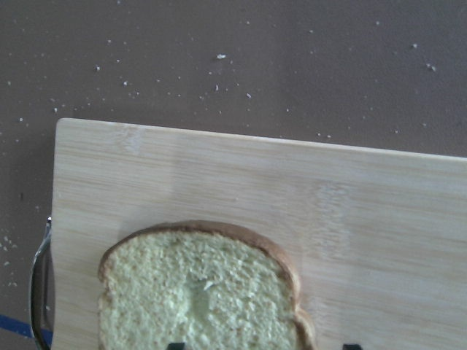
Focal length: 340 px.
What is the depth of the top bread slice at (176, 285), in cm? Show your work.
True span ≈ 9.8 cm
Endpoints: (104, 285), (299, 285)
Span in pixels = 299 - 104 = 195 px
Distance = focal length · true span / span in pixels = 340 · 9.8 / 195 = 17.1 cm
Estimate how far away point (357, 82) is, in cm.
16.6
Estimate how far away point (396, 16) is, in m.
0.159
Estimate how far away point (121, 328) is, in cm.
17.2
